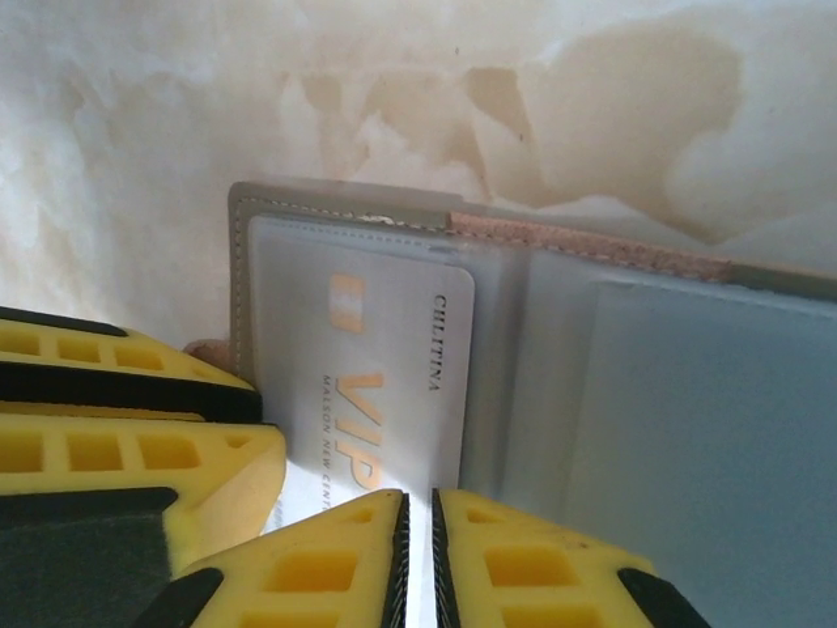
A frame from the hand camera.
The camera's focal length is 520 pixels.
1. Judging by the photo, are the gripper fingertips left of the thin credit card at x=361, y=332 or right of it?
right
2. Please say which way the card holder at x=651, y=395 must be moved horizontally for it to be centred in this photo.
left
